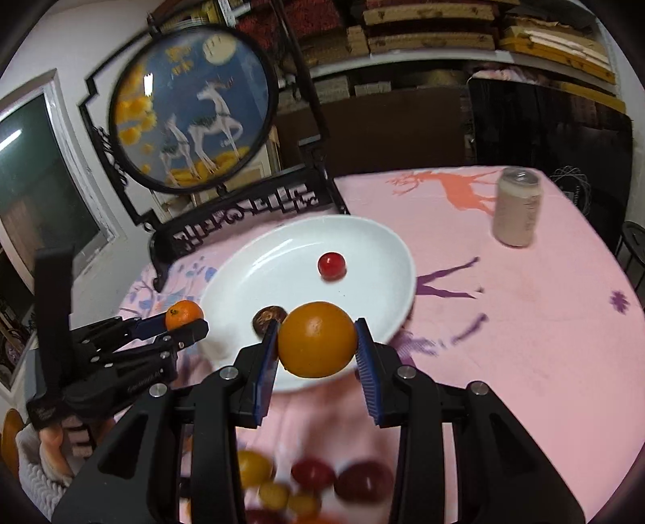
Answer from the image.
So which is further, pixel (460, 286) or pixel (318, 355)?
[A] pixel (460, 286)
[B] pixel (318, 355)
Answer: A
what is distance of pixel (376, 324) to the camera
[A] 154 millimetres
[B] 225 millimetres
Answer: B
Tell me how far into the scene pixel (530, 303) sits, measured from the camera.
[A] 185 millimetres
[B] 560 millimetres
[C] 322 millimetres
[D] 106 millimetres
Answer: A
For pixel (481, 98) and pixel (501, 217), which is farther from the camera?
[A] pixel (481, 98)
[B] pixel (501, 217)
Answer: A
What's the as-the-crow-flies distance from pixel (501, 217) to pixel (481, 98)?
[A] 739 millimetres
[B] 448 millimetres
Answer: A
